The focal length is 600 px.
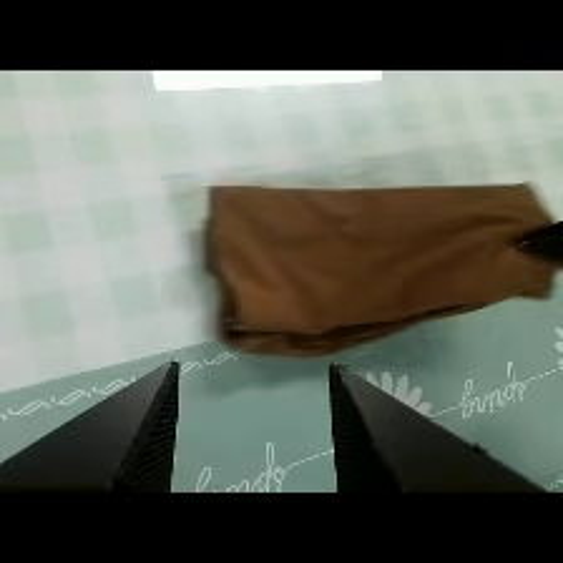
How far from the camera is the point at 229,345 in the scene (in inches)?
22.69

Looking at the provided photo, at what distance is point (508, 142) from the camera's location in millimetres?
802

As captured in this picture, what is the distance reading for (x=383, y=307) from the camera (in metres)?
0.611

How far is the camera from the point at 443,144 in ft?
2.487

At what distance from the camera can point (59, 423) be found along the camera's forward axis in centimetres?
50.2

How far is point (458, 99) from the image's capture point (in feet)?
2.602

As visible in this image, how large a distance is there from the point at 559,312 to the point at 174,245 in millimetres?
481

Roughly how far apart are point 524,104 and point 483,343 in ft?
1.212

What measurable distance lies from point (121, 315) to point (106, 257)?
5.7cm

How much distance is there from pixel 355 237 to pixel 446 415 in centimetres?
21.3

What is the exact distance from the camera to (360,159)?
70.4cm

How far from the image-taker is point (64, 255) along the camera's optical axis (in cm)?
54.6

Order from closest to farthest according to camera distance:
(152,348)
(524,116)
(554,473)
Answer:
(152,348) → (554,473) → (524,116)

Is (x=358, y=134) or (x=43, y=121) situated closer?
(x=43, y=121)

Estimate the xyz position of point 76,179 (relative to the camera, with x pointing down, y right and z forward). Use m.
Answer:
(-0.106, -0.176, 0.573)

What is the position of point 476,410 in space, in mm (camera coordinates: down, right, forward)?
(130, 232, 655)

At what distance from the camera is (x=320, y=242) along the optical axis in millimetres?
620

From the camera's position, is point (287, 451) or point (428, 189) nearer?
point (287, 451)

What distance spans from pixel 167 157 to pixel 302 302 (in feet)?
0.665

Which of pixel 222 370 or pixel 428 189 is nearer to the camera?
pixel 222 370

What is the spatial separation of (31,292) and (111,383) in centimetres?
10.6

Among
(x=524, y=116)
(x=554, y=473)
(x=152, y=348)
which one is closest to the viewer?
(x=152, y=348)

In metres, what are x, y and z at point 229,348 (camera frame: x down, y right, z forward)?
(0.054, -0.031, 0.577)
